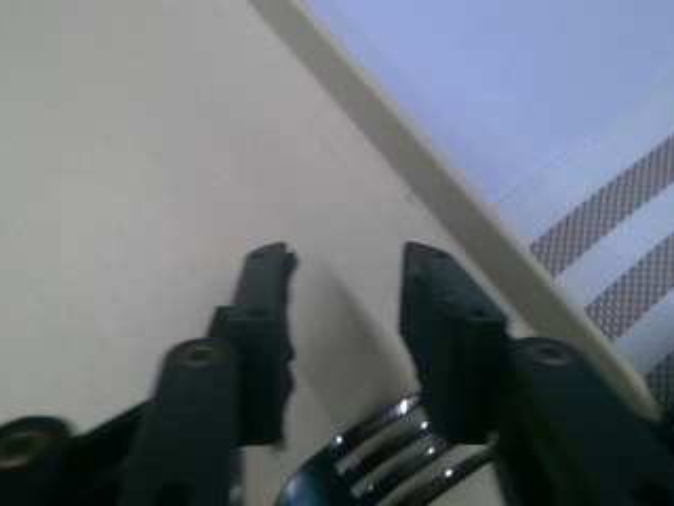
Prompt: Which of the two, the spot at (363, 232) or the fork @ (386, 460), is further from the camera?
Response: spot at (363, 232)

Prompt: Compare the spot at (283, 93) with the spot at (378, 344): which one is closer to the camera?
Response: spot at (378, 344)

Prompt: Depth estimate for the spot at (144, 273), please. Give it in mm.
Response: 127

